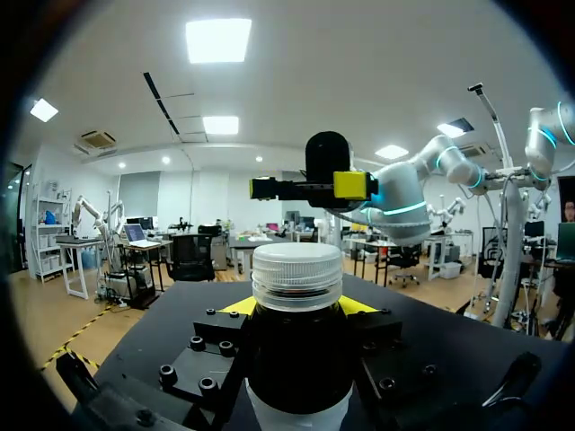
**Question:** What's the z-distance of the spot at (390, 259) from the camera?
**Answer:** 2.90 m

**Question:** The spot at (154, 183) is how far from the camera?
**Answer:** 2.92 m

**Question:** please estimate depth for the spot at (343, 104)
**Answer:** 1.81 m

